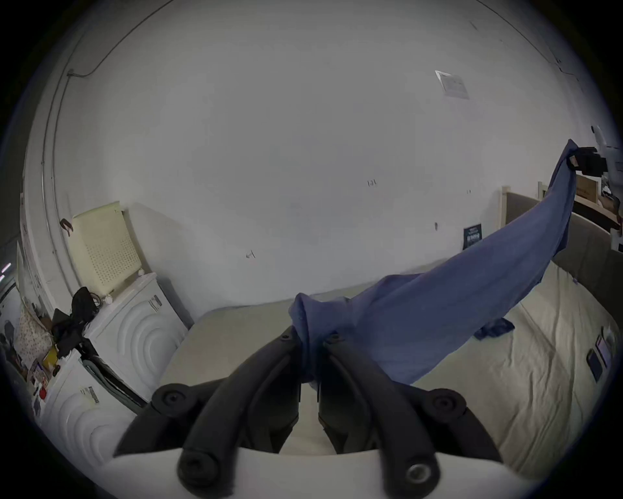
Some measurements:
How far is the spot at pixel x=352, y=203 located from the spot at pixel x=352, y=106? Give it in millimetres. 445
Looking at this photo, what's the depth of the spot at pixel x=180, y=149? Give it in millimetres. 666
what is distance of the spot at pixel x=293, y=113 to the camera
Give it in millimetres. 638
